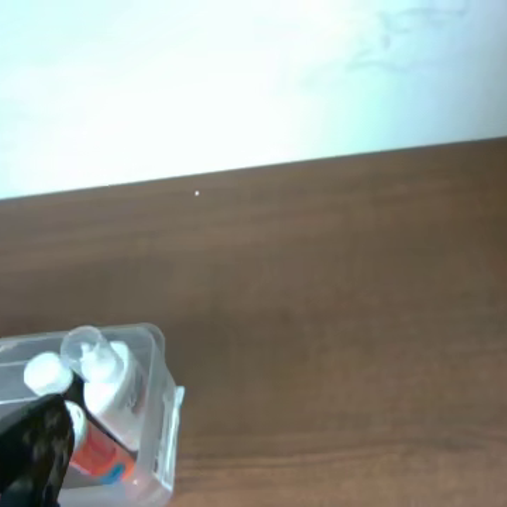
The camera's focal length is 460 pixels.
The white cap at [48, 373] left of the gripper? Return a boolean. -> true
How far in front of the tool tip does the white bottle at [102, 359] sit along the tool axis, ignoring sideways offset in mm? Tell me briefly. -> About 193mm.
For alignment with the white bottle at [102, 359], is a rightward move of the end effector required? Return a boolean. -> false
